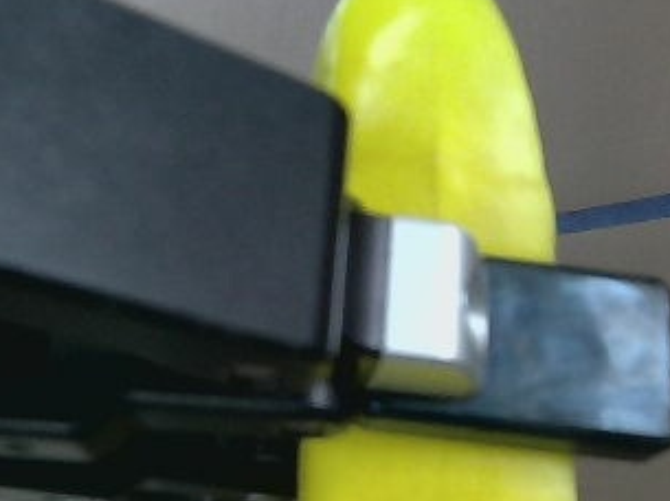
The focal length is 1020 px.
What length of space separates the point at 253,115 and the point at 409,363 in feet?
0.09

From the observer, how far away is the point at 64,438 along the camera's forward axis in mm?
109

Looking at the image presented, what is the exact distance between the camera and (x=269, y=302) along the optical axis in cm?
8.8

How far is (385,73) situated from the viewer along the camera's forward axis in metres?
0.12

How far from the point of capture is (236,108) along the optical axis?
0.09m

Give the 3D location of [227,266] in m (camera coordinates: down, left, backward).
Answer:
(0.001, 0.009, -0.087)

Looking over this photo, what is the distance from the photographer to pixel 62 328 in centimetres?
8.5

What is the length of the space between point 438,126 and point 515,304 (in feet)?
0.07

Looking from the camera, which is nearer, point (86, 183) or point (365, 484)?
point (86, 183)

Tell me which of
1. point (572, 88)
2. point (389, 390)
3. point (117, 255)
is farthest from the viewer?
point (572, 88)

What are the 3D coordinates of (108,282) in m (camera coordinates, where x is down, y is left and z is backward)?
(0.003, 0.018, -0.081)

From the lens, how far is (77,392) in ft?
0.35

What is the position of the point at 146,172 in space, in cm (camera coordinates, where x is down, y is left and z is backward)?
(-0.6, 1.6, -8.5)

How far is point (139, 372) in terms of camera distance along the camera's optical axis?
10.4cm

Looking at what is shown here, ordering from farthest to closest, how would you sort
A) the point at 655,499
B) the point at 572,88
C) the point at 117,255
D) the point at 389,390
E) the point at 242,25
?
1. the point at 242,25
2. the point at 572,88
3. the point at 655,499
4. the point at 389,390
5. the point at 117,255

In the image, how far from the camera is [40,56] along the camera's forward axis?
0.270ft

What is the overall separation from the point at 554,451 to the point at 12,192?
0.207 feet

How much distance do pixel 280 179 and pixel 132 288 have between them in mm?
18

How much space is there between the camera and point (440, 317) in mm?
101

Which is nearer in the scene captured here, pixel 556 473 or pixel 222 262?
pixel 222 262

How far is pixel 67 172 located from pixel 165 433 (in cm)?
5.3

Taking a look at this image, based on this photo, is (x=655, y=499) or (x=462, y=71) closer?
(x=462, y=71)
